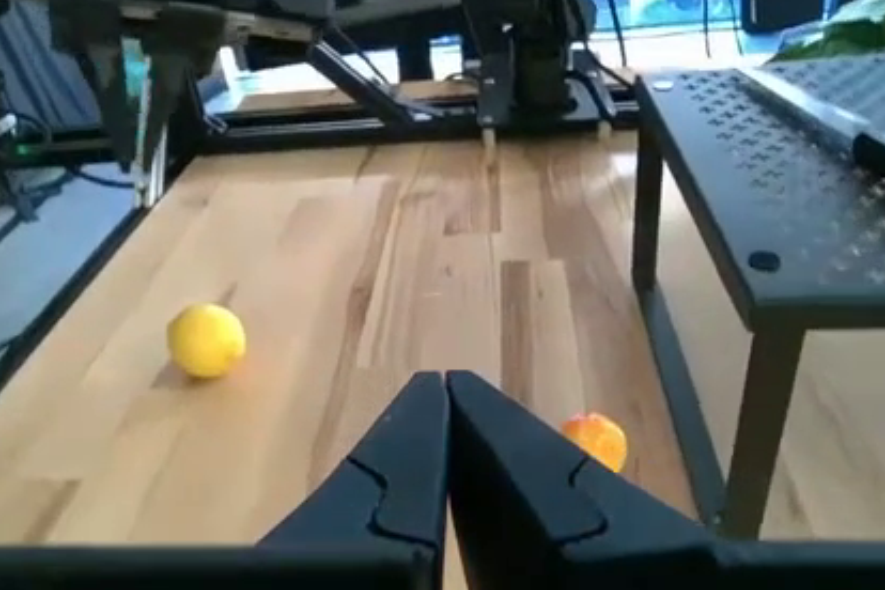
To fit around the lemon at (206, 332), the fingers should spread 4.5 cm.
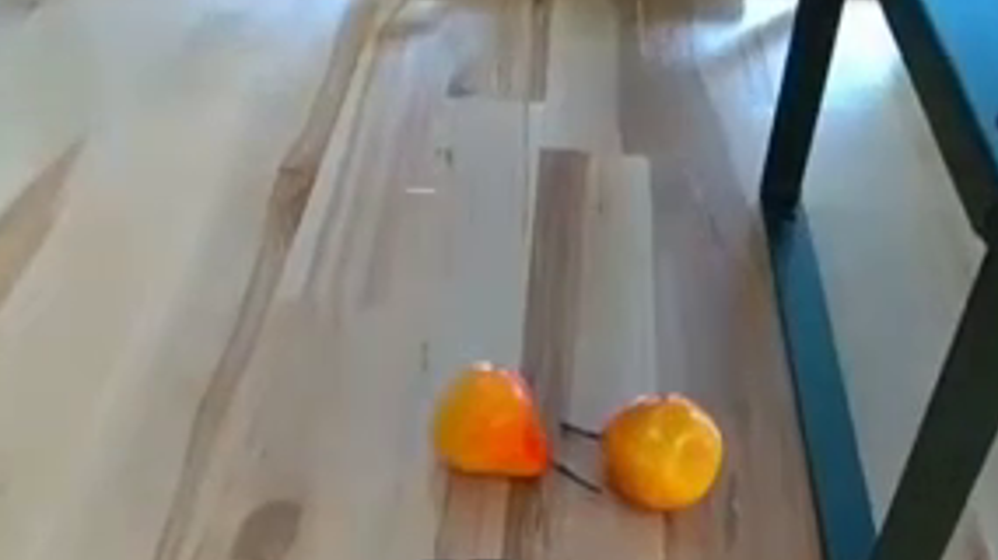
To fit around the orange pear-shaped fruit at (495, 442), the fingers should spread 3.0 cm.
